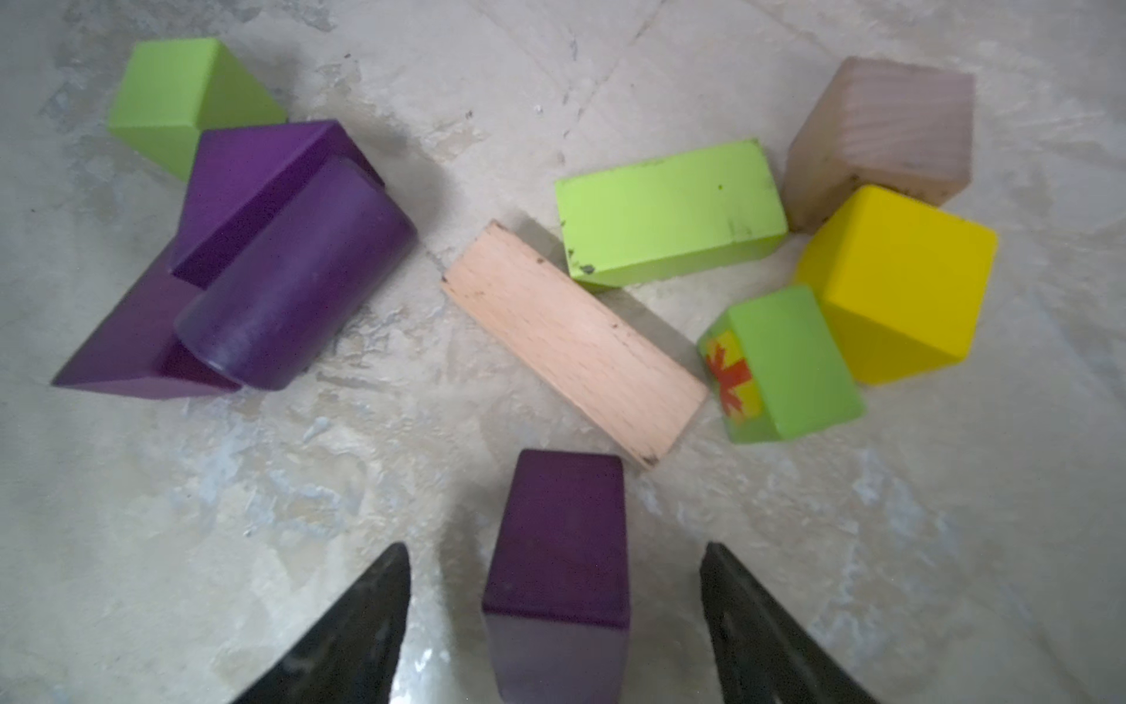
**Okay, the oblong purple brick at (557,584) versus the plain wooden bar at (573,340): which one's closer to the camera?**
Going with the oblong purple brick.

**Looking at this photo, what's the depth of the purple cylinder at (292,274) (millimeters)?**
Close to 103 mm.

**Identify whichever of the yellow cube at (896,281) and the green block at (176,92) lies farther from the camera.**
The green block is further away.

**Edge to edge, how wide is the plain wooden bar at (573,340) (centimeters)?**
Just about 2.4 cm.

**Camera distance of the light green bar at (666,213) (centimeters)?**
Close to 11.0 cm.

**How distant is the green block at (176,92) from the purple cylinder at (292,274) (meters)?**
Straight line: 0.070 m.

